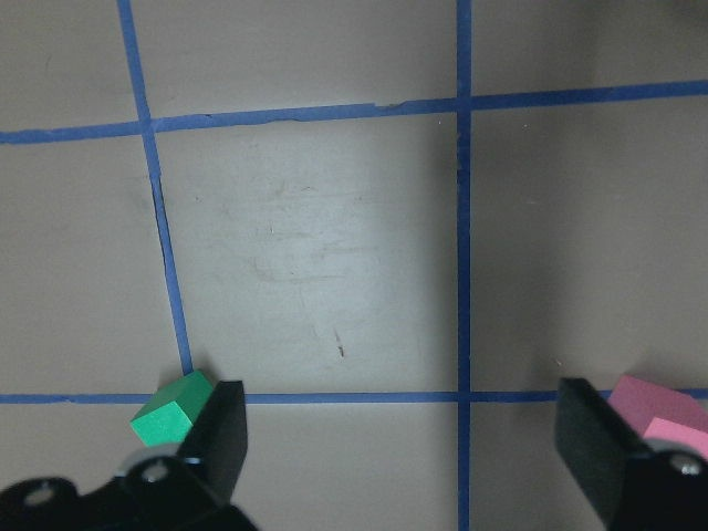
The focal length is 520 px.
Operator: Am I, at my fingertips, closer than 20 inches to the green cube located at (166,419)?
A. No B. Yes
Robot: B
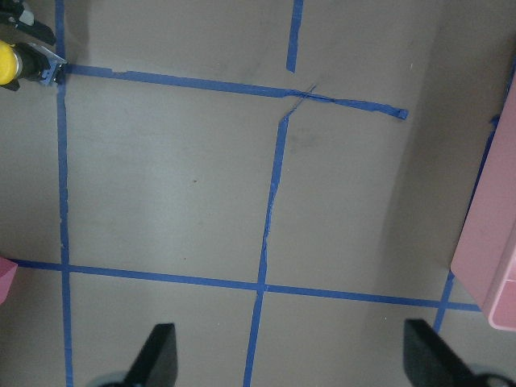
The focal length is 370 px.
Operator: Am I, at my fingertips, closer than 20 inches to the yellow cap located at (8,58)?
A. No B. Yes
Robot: B
